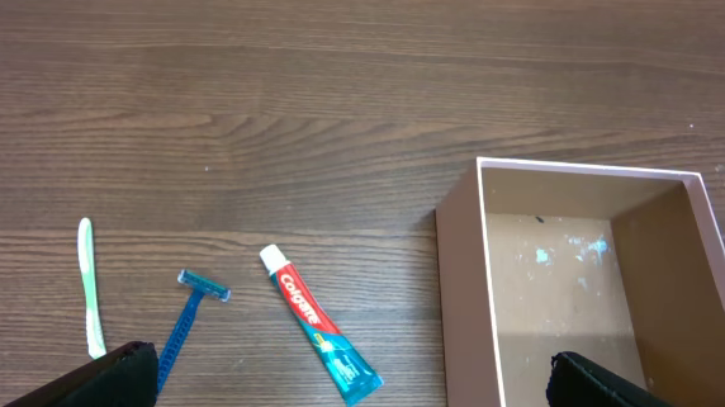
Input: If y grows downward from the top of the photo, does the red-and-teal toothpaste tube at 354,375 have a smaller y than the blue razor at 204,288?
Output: no
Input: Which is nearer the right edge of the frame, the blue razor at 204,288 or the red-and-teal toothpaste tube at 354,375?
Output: the red-and-teal toothpaste tube
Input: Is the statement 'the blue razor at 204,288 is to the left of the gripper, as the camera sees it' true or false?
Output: true
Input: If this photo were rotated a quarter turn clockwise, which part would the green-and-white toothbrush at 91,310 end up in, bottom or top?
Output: top
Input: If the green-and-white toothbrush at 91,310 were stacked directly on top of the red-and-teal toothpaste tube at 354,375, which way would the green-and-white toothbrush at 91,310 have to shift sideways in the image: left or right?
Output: right
